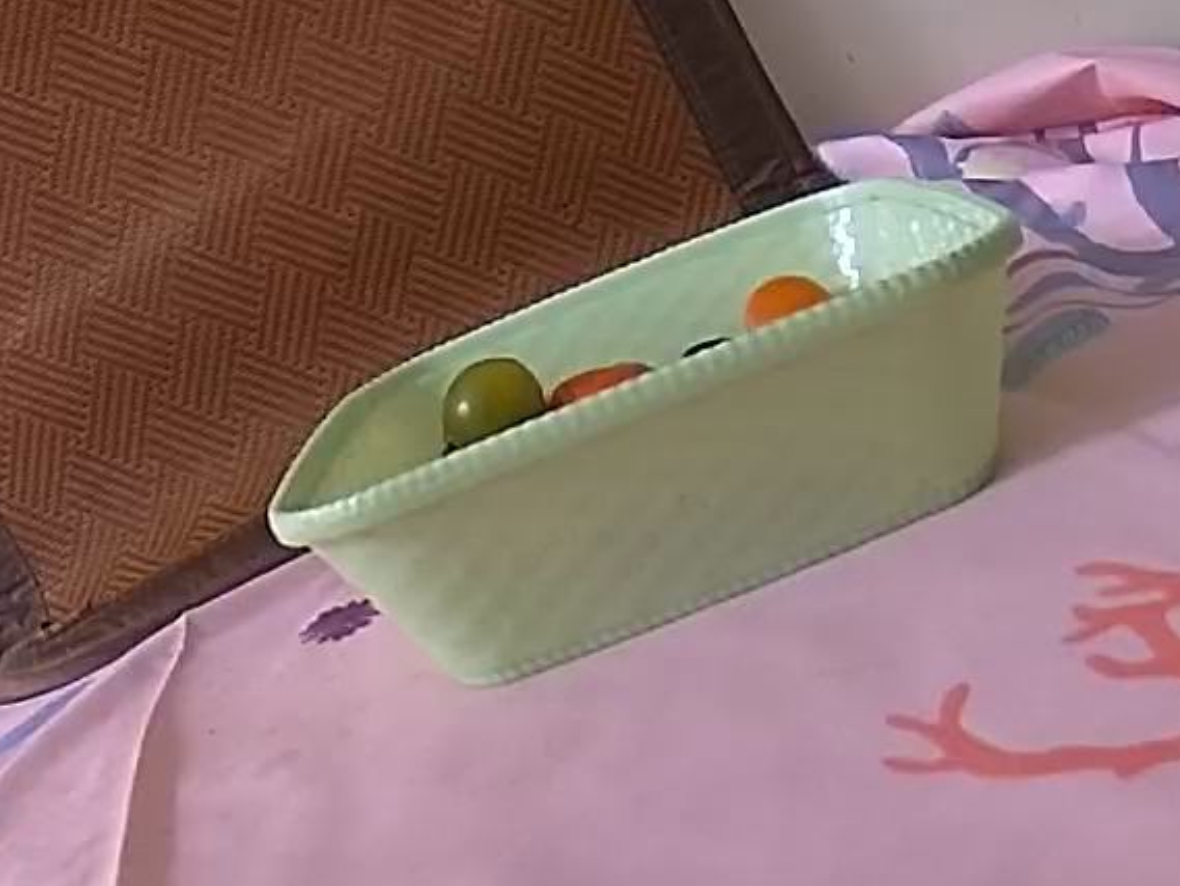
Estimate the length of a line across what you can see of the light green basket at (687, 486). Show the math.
Actual size: about 14.7 cm
Edges: (340, 572), (1002, 296)
Size in pixels = sqrt((1002 - 340)^2 + (572 - 296)^2) = 717 px
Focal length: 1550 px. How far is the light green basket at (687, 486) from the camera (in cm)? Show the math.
Distance = focal length * actual size / size in pixels = 1550 * 14.7 / 717 = 31.8 cm
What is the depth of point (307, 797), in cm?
31.5
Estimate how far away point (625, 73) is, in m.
0.564
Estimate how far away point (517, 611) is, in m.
0.319
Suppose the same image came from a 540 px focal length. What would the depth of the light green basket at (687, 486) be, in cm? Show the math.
Distance = focal length * actual size / size in pixels = 540 * 14.7 / 717 = 11.1 cm
